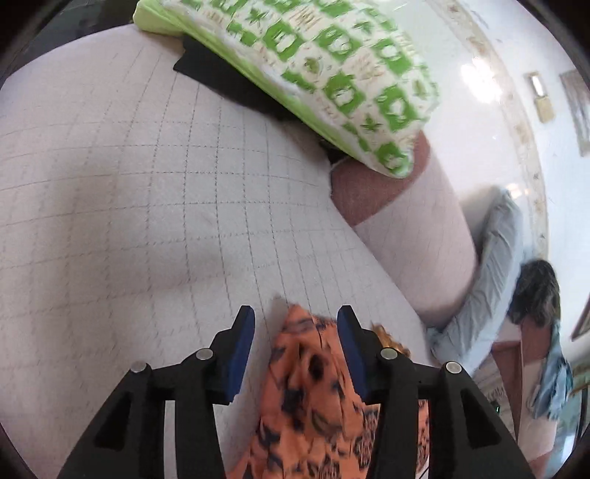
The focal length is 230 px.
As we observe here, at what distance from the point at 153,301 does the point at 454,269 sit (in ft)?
2.048

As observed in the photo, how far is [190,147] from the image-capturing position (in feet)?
0.641

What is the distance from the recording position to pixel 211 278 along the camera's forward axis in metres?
0.178

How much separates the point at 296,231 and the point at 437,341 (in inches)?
22.47

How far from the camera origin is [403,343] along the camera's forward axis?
0.408m

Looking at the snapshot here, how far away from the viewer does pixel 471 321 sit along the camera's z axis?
461 millimetres

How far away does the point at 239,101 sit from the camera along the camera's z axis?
260 mm

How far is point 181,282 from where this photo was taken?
15.8cm

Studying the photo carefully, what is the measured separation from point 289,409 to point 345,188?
15.27 inches

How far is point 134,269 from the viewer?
0.134 m

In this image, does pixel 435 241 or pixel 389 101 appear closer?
pixel 389 101

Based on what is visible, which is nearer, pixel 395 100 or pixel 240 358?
pixel 240 358

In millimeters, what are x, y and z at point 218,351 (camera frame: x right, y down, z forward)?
(-29, 37, 77)

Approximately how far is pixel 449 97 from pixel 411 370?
0.728 meters

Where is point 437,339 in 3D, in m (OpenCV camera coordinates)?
(0.423, 0.254, 0.539)

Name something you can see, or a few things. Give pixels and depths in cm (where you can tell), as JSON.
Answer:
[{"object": "pale blue cloth", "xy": [490, 280]}, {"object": "quilted bed cover", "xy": [148, 206], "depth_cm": 15.3}, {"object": "green-and-white patterned pillow", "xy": [332, 69], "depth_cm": 19.5}, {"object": "dark cloth", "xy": [222, 77], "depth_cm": 23.8}, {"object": "orange garment", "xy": [309, 397], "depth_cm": 17.2}]

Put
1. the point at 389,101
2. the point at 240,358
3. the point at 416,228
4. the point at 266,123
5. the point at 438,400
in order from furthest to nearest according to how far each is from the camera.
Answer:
the point at 416,228, the point at 266,123, the point at 389,101, the point at 240,358, the point at 438,400

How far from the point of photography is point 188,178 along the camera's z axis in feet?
0.614
